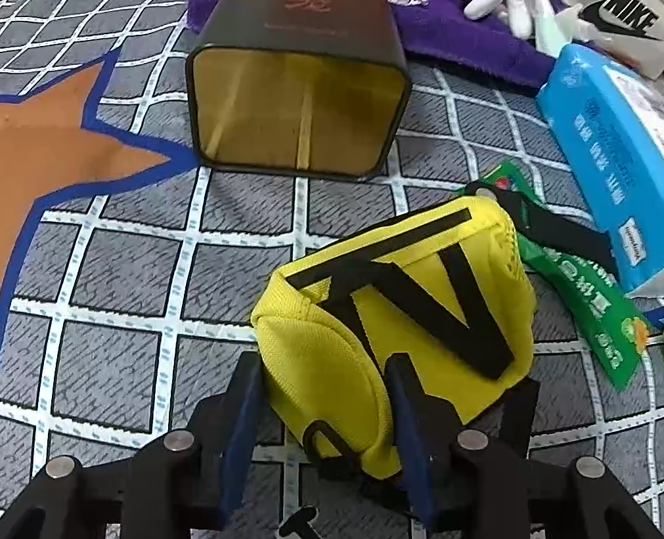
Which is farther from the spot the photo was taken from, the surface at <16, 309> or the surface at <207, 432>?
For the surface at <16, 309> versus the surface at <207, 432>, the deeper object is the surface at <16, 309>.
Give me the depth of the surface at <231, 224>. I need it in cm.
In camera coordinates, the surface at <231, 224> has a depth of 15.2 cm.
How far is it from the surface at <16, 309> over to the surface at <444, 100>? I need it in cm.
The direct distance between the surface at <16, 309> and the surface at <444, 100> works out to 24.0 cm.
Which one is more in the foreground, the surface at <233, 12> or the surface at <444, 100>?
Between the surface at <444, 100> and the surface at <233, 12>, the nearer to the camera turns out to be the surface at <233, 12>.
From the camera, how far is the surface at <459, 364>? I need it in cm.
From the viewpoint of this photo, the surface at <459, 364> is 12.6 cm away.
